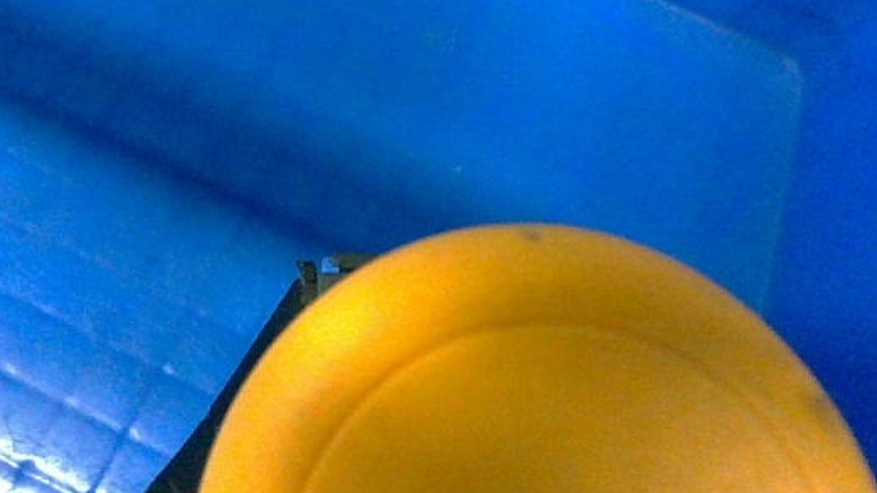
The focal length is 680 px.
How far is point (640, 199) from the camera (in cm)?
25.0
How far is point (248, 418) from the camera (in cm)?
6.9
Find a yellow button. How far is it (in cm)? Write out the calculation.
Location: (547, 394)
Endpoints: (244, 381), (817, 381)
Size in the image = 817 − 244 = 573 px
True size ≈ 6.0 cm
Depth = focal length × true size ÷ size in the image = 680 × 6.0 ÷ 573 = 7.1 cm
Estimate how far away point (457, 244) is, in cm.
7.6
